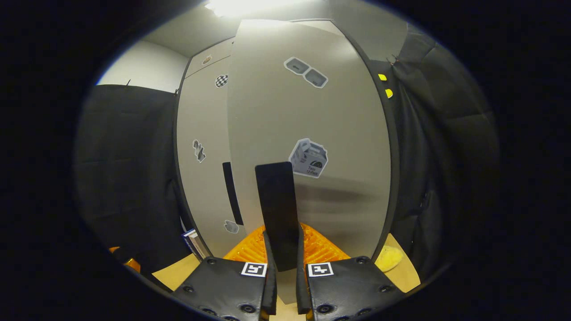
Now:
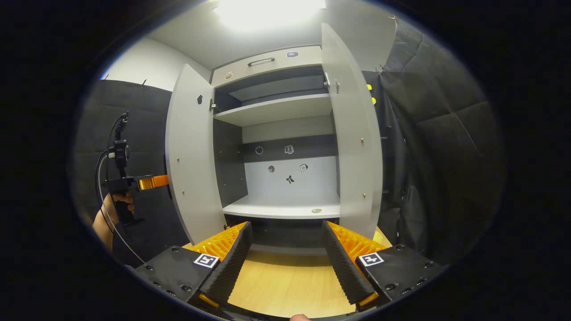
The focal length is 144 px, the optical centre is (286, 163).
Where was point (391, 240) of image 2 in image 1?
[405, 249]
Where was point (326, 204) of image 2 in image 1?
hidden
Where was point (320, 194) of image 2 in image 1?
hidden
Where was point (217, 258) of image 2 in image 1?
on the gripper
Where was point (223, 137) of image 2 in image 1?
hidden
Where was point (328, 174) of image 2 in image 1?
hidden
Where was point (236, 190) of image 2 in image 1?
hidden
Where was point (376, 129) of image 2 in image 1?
moved
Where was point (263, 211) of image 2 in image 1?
hidden
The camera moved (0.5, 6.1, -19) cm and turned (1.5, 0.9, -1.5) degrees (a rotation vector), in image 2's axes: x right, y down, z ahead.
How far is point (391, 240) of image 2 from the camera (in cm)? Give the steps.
Match in image 1: (405, 249)
Lens distortion: too large to triangulate
Depth ≈ 76.8 cm
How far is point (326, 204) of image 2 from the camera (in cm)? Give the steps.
Match in image 1: hidden, so can't triangulate
Depth ≈ 58.0 cm
